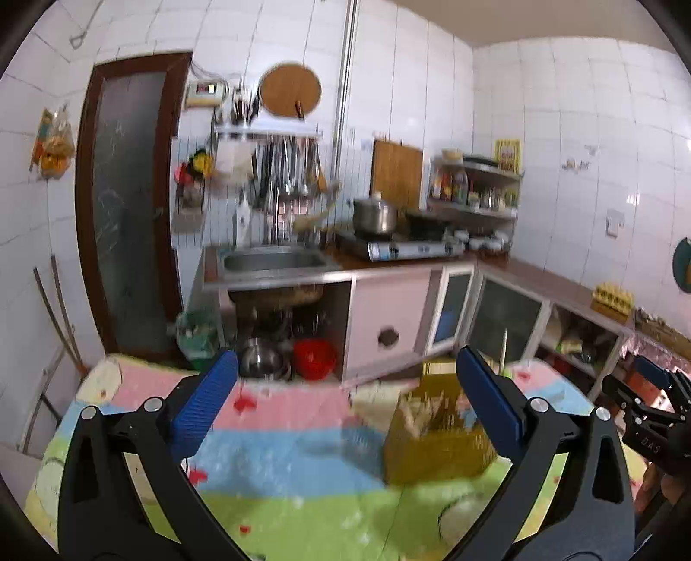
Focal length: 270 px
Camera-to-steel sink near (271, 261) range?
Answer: ~46.4 inches
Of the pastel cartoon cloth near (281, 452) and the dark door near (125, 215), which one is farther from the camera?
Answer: the dark door
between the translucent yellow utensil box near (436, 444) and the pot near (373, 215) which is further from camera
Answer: the pot
